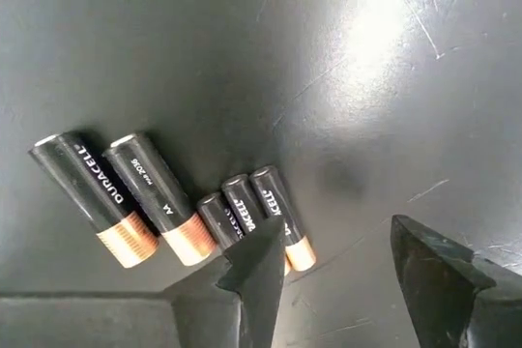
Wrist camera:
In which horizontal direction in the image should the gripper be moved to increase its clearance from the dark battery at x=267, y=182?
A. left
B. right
B. right
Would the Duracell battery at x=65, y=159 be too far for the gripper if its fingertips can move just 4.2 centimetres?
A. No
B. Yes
B. Yes
